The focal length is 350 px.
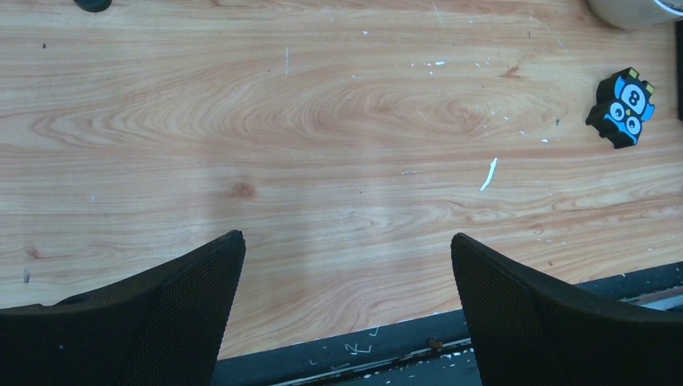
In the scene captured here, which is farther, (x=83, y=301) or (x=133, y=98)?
(x=133, y=98)

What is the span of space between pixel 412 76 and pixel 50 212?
277 mm

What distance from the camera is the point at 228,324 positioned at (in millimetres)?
240

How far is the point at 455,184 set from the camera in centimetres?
29.5

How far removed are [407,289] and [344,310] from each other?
0.05 meters

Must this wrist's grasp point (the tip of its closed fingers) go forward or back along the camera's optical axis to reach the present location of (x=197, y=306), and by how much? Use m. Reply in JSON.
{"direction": "back", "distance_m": 0.045}

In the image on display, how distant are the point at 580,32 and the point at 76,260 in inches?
18.66

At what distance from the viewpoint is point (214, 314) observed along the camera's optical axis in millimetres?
118

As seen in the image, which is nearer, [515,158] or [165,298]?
[165,298]

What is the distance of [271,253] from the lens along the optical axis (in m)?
0.25

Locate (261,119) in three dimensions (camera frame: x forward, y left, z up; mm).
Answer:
(256, 64, 57)

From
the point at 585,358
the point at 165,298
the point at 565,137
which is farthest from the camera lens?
the point at 565,137

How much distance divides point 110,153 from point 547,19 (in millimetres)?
396

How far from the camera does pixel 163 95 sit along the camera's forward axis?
239 millimetres

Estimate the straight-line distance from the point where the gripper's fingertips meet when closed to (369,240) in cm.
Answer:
12.5

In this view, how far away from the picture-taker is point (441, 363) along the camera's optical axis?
28.1 centimetres

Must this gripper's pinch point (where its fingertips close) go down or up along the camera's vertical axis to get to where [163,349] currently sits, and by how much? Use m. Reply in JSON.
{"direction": "down", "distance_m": 0.020}

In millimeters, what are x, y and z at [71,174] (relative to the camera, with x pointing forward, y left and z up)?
(221, 178, 14)

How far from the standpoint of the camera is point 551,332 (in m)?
0.07

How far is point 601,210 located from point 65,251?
44.4 cm

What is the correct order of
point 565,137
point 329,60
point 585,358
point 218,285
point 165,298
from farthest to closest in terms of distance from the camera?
point 565,137
point 329,60
point 218,285
point 165,298
point 585,358

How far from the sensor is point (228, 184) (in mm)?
247

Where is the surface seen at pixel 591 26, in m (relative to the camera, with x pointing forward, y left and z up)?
(0.351, -0.249, 0.173)

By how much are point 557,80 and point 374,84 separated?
190 millimetres

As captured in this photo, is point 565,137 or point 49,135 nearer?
point 49,135

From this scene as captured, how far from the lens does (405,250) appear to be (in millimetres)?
279

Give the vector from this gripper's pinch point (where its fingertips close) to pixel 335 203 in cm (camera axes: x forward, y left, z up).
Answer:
(11.7, 0.9, 1.3)
